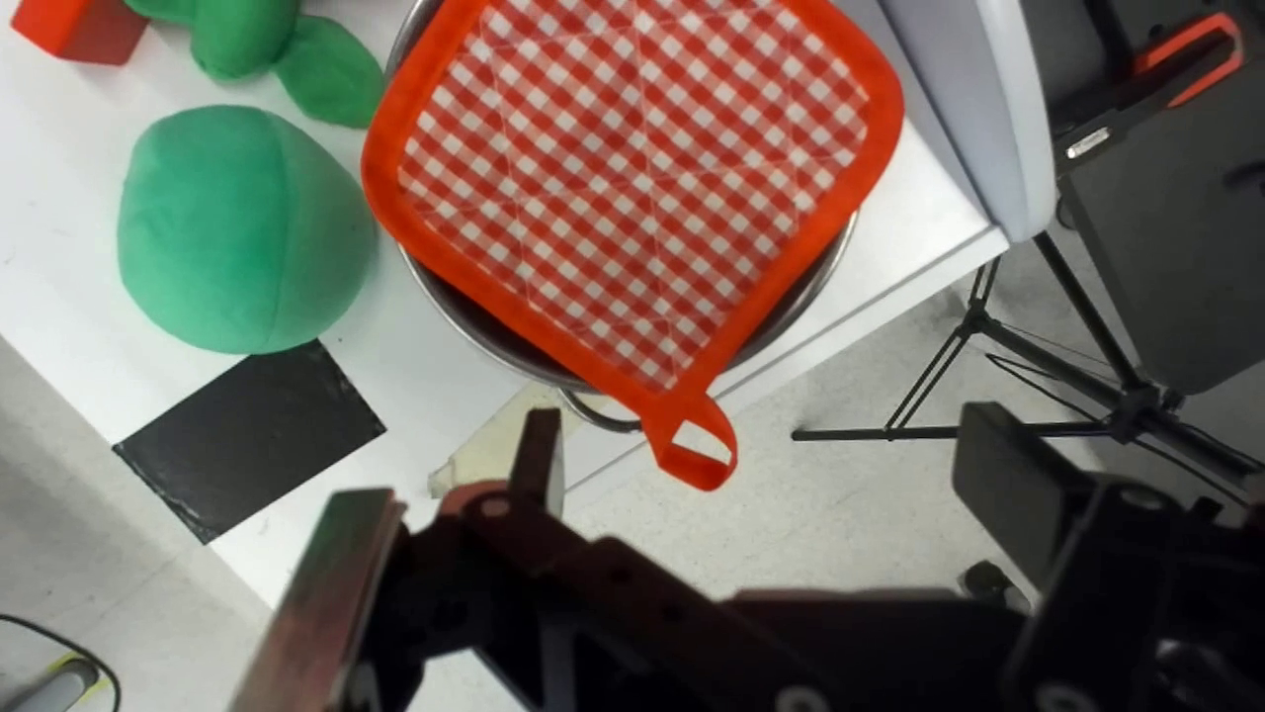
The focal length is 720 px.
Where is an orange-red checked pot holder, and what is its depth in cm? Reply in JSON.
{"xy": [632, 179], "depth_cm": 18.5}
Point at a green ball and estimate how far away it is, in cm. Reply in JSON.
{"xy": [242, 231], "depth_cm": 18.3}
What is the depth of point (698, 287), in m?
0.189
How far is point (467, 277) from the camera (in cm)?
18.6
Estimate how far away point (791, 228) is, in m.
0.186
